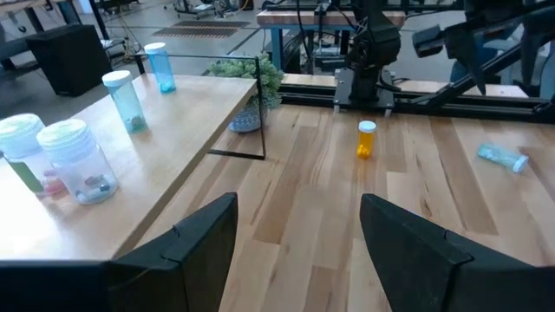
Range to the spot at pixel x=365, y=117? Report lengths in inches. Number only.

23.4

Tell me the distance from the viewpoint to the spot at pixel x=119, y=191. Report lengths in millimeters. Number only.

232

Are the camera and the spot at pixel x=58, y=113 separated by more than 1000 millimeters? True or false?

true

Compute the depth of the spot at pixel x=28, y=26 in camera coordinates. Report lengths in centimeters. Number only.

322.4

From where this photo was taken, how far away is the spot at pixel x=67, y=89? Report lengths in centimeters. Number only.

271.4

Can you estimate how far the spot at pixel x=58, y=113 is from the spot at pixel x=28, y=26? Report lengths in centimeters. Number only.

166.2

